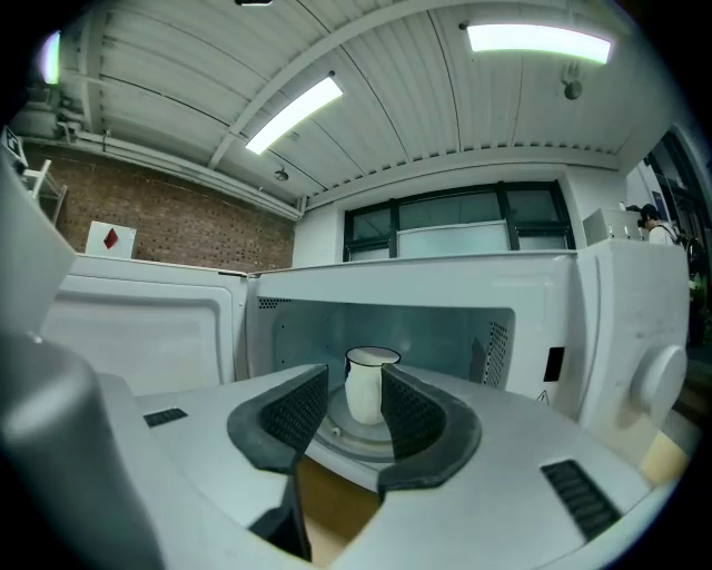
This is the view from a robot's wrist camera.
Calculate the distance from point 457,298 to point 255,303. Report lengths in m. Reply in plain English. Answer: The distance of point 457,298 from point 255,303 is about 0.22 metres.
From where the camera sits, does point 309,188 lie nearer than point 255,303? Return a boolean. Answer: false
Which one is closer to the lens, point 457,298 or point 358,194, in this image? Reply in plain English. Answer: Of point 457,298 and point 358,194, the one in front from the camera's view is point 457,298.
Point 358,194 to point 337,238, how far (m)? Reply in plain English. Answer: The actual distance between point 358,194 and point 337,238 is close to 0.86 metres.
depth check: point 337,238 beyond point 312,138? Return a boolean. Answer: true
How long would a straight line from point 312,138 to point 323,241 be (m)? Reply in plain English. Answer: Point 323,241 lies at a distance from point 312,138 of about 1.71 metres.
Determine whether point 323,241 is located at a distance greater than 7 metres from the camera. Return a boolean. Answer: false
